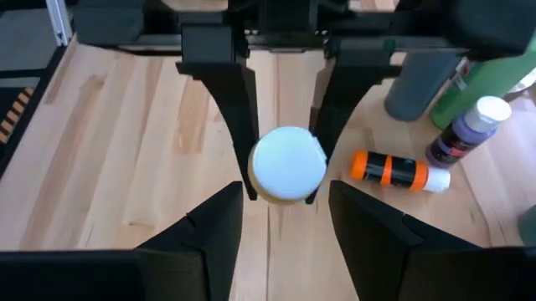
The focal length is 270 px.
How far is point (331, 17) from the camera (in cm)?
11.9
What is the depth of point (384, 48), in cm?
11.7
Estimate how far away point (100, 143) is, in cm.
37.7
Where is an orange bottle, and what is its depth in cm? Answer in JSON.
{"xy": [394, 169], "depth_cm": 28.8}
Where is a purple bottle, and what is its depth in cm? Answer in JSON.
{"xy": [464, 134], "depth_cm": 25.8}
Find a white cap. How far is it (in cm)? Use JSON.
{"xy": [289, 163], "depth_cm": 9.7}
